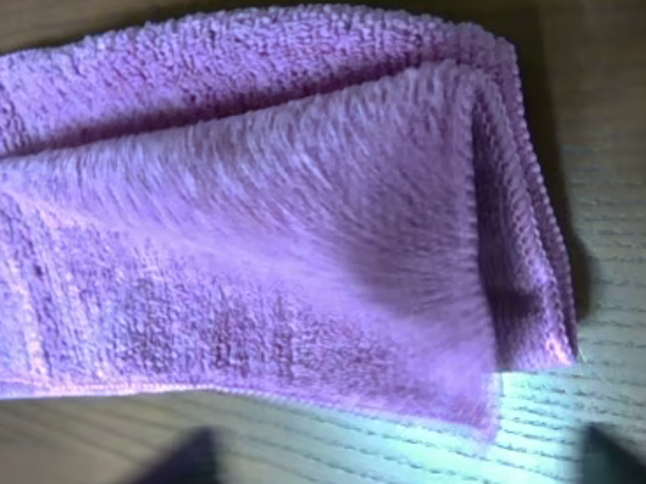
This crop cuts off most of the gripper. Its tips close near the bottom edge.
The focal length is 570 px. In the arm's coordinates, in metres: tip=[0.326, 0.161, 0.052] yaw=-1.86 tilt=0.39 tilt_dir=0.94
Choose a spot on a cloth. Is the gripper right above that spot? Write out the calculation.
Cloth: at (215, 202)
Where the gripper would land: (466, 348)
Offset right in the image ≈ -0.064 m
Offset up in the image ≈ 0.032 m
Image right, in the arm's axes = (cos(yaw), sin(yaw)) = (cos(-1.86), sin(-1.86)) = (-0.285, -0.958)
Image up, in the arm's axes = (-sin(yaw), cos(yaw)) = (0.958, -0.285)
Move = offset right × image right + offset up × image up = -0.064 × (-0.285, -0.958) + 0.032 × (0.958, -0.285) = (0.049, 0.052) m
New position = tip + move = (0.326, 0.161) + (0.049, 0.052) = (0.375, 0.213) m
Length of the move = √(0.049² + 0.052²) = 0.071 m
Lined up (within 0.02 m)? 0.071 ≥ 0.02, so no
